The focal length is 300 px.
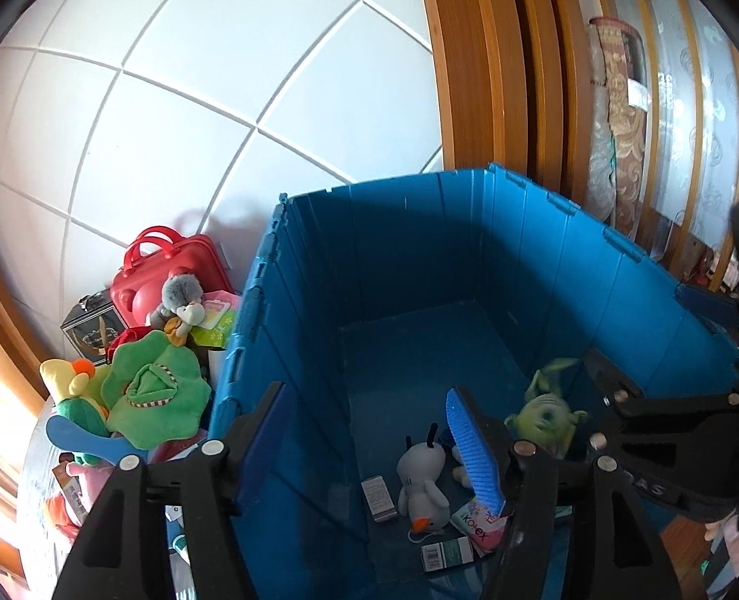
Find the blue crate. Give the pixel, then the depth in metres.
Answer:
(465, 234), 0.499 metres

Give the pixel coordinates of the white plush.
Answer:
(421,475)

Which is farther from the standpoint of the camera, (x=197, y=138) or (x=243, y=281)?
(x=243, y=281)

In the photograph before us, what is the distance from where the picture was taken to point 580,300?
292 mm

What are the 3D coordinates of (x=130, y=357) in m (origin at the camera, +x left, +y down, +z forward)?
(0.397, 0.093, 0.381)

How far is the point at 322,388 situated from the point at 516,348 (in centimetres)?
32.3

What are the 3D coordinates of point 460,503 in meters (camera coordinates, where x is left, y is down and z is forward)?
(-0.113, 0.247, 0.297)

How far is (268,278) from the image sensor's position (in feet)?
0.86

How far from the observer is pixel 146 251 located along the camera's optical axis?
56.5 centimetres

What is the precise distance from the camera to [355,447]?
397 millimetres

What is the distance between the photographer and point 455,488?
31.9cm

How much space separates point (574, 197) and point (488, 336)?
441mm

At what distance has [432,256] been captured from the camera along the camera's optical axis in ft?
1.70

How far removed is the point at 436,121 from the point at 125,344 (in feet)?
2.47

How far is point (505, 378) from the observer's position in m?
0.44

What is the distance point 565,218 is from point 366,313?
0.39 meters

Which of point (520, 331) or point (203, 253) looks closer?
point (520, 331)

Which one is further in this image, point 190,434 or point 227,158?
point 227,158

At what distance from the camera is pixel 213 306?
1.603 feet
